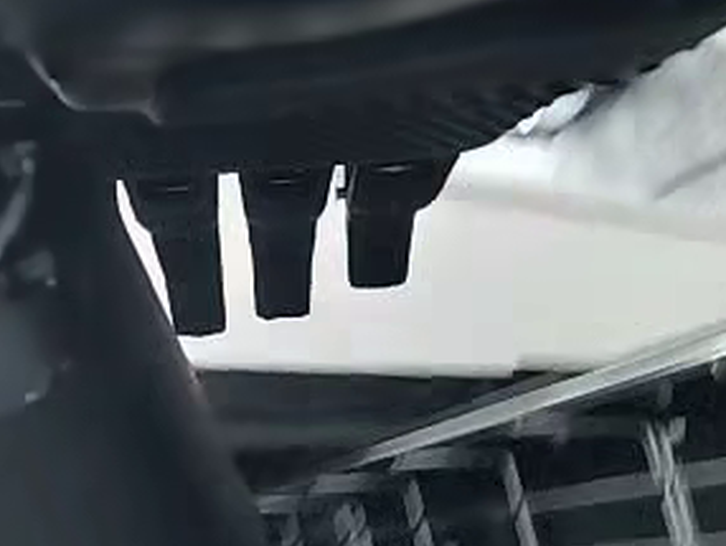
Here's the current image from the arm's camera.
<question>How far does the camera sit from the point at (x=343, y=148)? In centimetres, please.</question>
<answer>7.6cm or so.</answer>
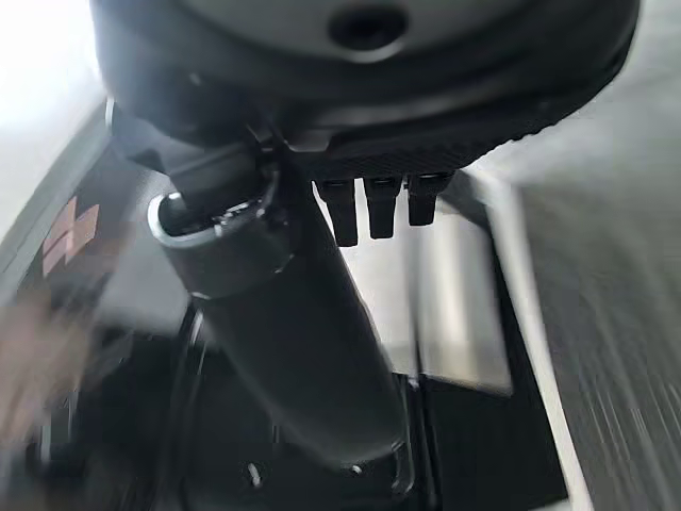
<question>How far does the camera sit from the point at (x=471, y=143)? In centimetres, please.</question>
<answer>6.5cm or so.</answer>
